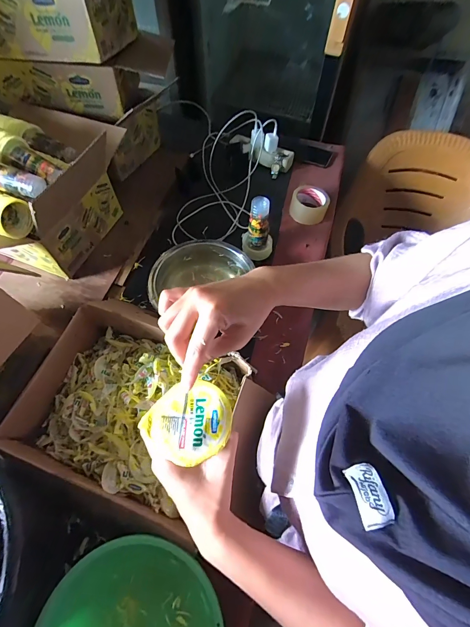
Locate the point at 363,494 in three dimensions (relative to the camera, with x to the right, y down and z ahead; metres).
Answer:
(0.079, 0.111, 0.190)

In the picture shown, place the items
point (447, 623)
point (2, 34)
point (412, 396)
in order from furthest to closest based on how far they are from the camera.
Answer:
point (2, 34) > point (412, 396) > point (447, 623)

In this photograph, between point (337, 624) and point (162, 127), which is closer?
point (337, 624)

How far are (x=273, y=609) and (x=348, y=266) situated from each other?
34.7cm

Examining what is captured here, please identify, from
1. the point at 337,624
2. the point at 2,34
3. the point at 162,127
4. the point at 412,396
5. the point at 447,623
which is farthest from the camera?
the point at 162,127

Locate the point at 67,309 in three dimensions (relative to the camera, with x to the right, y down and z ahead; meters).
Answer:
(-0.383, -0.009, 0.708)

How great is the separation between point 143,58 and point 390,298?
965 mm

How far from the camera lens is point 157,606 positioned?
436 mm

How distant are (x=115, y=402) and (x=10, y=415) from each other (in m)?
0.170

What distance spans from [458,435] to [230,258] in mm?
584

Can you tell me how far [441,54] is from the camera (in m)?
1.350

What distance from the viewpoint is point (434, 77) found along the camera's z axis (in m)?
1.473

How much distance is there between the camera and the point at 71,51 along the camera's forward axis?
68.9cm

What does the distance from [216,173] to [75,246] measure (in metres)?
0.429

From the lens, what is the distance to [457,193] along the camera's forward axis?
115.6cm

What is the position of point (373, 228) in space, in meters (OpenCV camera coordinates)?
(0.537, -0.328, 1.199)

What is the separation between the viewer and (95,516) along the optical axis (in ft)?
1.647

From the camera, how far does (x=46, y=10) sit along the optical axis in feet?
2.089

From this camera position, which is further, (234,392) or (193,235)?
(193,235)

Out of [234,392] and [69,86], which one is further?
[69,86]

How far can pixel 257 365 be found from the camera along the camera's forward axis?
636mm

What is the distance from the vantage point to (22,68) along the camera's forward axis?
2.417 ft

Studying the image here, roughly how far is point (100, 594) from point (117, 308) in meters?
0.421
